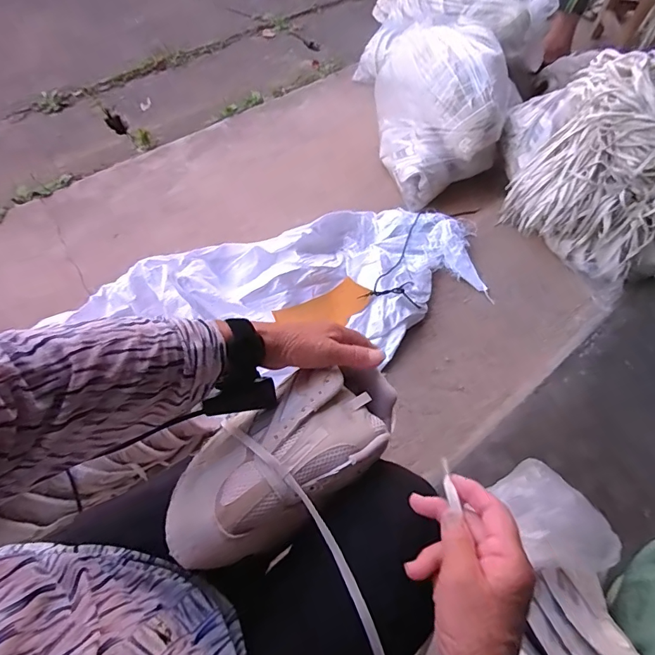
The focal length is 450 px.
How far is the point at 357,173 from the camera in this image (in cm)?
129.0

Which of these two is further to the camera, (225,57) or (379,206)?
(225,57)

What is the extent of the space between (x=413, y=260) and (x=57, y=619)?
3.157 feet

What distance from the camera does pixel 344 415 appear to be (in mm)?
428

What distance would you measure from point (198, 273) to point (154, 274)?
0.10 m

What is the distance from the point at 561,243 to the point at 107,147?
4.406ft

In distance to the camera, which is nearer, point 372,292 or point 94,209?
point 372,292

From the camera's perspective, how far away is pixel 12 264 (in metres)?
1.13

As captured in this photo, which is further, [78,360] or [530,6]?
[530,6]

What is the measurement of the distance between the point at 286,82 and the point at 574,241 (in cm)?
115.8

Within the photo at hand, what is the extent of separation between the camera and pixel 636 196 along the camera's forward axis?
1.03 metres

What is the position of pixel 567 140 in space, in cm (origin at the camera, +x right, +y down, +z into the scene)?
(58.1, -45.2, 108.5)

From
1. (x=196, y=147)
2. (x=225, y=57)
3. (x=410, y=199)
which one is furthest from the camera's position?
(x=225, y=57)

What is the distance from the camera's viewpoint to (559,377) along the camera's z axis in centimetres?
97.4

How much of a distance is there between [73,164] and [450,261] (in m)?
1.15

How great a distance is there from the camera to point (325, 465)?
0.41 metres

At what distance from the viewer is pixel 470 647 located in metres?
0.27

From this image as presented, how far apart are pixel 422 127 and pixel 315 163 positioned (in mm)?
320

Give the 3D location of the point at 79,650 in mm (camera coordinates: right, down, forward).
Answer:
(-134, 175, 243)

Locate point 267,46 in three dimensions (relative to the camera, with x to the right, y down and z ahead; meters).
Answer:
(-0.245, -1.138, 1.815)

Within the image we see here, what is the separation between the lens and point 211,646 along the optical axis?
359mm

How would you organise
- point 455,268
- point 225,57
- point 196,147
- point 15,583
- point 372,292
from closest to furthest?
point 15,583 → point 372,292 → point 455,268 → point 196,147 → point 225,57

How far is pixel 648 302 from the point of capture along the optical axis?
3.426 ft
